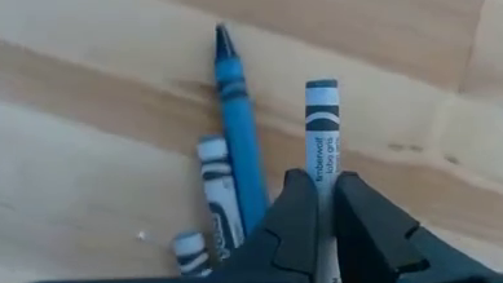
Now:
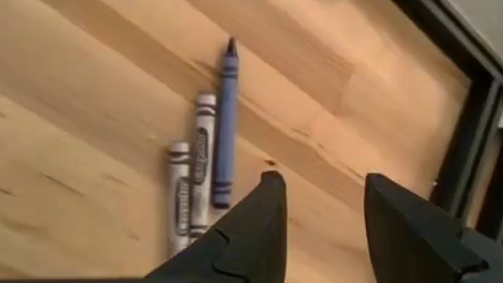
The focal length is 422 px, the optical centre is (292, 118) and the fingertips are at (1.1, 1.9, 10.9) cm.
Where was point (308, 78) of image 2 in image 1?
[397, 45]
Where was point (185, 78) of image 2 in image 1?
[169, 119]
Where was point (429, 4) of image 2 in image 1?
out of view
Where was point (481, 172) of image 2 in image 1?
out of view
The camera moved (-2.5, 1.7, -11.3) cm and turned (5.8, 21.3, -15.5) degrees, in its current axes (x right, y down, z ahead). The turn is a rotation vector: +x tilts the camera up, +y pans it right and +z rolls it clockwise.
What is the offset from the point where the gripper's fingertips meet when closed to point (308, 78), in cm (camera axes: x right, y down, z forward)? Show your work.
Same point in image 1: (397, 45)
Lens distortion: small
Corrected for the turn = (397, 45) rotated by (-5.8, -21.3, 15.5) degrees = (249, 98)
Parallax in x = 249 - 308 = -59 px
Pixels from centre = 249 - 292 = -43 px
Depth = (focal length * move right - pixels from centre * move ahead) / parallax = (422 * (-2.5) - (-43) * (-11.3)) / (-59) = (-1055 - 485.9) / (-59) = -1540.9 / (-59) = 26.1 cm
Right of the camera = (x - centre x) * depth / focal length = (308 - 292) * 26.1 / 422 = 1.0 cm
Down from the camera = (y - centre y) * depth / focal length = (78 - 118) * 26.1 / 422 = -2.5 cm
Offset = (right, down, depth) - fingertips = (1.0, -2.5, 26.1) - (1.1, 1.9, 10.9) = (-0.1, -4.4, 15.2) cm
Between the fingers? no
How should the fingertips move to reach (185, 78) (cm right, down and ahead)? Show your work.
Same point in image 1: (169, 119)
Lens distortion: small
Corrected for the turn = (169, 119) rotated by (-5.8, -21.3, 15.5) degrees = (-31, 102)
Parallax in x = -31 - 185 = -216 px
Pixels from centre = -31 - 292 = -323 px
Depth = (focal length * move right - pixels from centre * move ahead) / parallax = (422 * (-2.5) - (-323) * (-11.3)) / (-216) = (-1055 - 3649.9) / (-216) = -4704.9 / (-216) = 21.8 cm
Right of the camera = (x - centre x) * depth / focal length = (185 - 292) * 21.8 / 422 = -5.5 cm
Down from the camera = (y - centre y) * depth / focal length = (78 - 118) * 21.8 / 422 = -2.1 cm
Offset = (right, down, depth) - fingertips = (-5.5, -2.1, 21.8) - (1.1, 1.9, 10.9) = (-6.6, -4.0, 10.9) cm
Between the fingers? no
